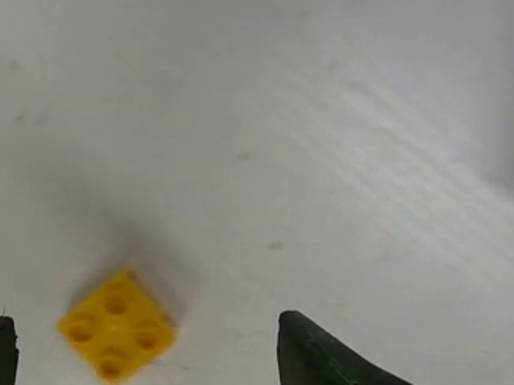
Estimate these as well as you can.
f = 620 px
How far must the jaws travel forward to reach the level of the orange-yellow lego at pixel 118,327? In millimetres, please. The orange-yellow lego at pixel 118,327: 37 millimetres.
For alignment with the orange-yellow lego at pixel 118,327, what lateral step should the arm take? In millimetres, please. 12 millimetres to the left.
